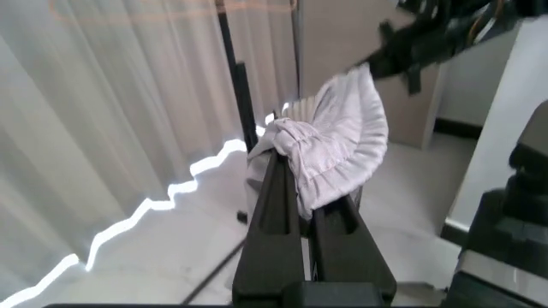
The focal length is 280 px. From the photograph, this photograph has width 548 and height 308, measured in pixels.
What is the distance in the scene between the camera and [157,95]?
50.67 inches

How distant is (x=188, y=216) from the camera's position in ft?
4.481

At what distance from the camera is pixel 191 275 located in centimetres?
109.3

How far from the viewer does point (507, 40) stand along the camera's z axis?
4.084 ft

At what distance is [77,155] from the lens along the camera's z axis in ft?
3.643

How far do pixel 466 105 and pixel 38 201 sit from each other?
6.766 ft

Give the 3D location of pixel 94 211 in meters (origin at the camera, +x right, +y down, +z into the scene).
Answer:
(-0.798, 0.251, 1.241)

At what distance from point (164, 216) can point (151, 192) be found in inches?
5.33

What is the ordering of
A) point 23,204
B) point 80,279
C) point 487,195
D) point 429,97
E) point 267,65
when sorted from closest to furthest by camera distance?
point 487,195 → point 23,204 → point 80,279 → point 429,97 → point 267,65

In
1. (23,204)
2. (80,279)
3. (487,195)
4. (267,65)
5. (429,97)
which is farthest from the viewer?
(267,65)

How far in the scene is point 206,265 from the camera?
112.0cm

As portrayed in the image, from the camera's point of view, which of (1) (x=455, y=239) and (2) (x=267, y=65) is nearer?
(1) (x=455, y=239)

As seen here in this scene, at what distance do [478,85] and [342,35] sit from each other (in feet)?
2.480

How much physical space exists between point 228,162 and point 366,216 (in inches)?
33.90

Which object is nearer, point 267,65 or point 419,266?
point 419,266

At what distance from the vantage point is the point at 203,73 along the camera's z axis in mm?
1481

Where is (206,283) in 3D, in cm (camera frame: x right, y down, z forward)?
(-24.8, 48.7, 105.3)

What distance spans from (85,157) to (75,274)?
0.501 meters

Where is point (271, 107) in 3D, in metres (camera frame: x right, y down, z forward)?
(0.000, -0.347, 1.984)

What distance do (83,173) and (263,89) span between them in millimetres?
1140

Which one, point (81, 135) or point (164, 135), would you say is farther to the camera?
point (164, 135)

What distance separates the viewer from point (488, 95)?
4.686ft

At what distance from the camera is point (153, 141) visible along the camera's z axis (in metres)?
1.344
